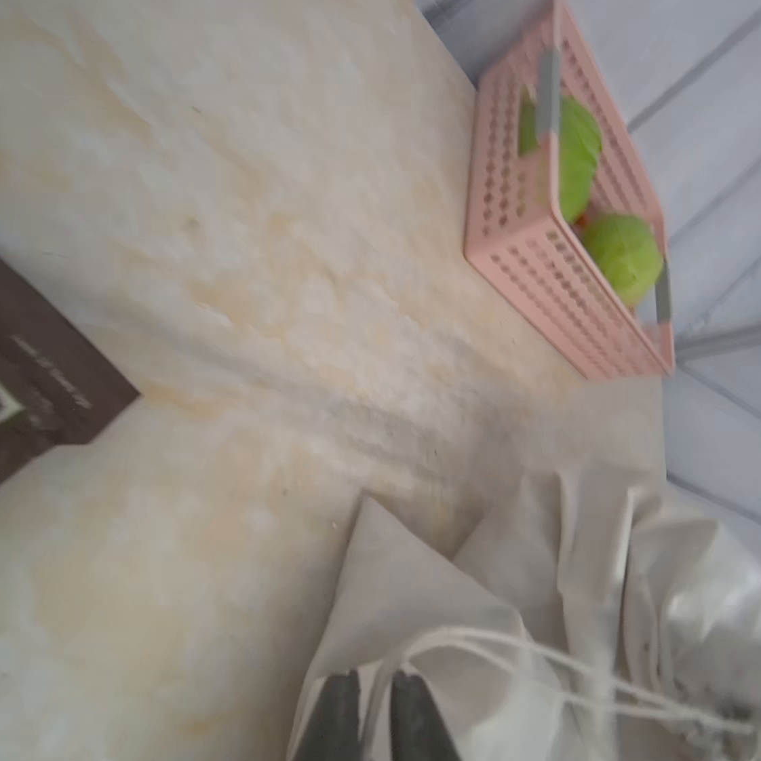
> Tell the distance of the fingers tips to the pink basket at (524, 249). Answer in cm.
The gap between the jaw tips and the pink basket at (524, 249) is about 32.5 centimetres.
